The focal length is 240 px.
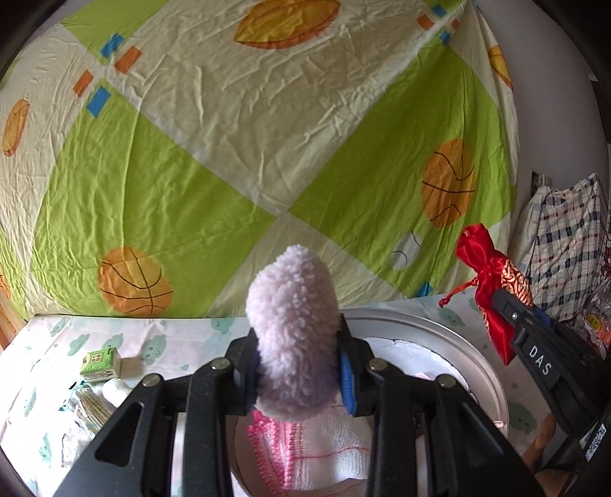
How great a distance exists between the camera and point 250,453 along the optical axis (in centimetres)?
13.8

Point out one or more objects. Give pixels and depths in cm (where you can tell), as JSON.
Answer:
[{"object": "round silver basin", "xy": [474, 359], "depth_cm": 19.0}, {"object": "small green box", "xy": [100, 361]}]

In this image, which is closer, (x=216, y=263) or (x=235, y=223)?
(x=235, y=223)

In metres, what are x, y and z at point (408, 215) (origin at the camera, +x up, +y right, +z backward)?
(0.076, 0.181, -0.351)

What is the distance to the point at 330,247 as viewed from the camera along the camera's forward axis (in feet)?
1.190

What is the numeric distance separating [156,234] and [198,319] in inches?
6.34

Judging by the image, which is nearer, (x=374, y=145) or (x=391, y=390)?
(x=391, y=390)

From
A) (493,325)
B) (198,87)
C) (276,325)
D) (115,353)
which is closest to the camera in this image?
(276,325)

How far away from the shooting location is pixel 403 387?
6.5 centimetres

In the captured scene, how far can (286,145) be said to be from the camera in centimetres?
26.6

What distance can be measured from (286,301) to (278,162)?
0.231 meters

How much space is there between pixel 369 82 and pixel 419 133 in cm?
11.8

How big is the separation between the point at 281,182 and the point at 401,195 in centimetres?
19.5

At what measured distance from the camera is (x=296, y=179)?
28.7 centimetres

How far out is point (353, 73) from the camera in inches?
9.20

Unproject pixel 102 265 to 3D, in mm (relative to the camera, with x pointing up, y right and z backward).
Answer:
(-6, -317, -278)

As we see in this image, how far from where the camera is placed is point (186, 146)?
240 mm

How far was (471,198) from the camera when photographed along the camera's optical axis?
344 millimetres
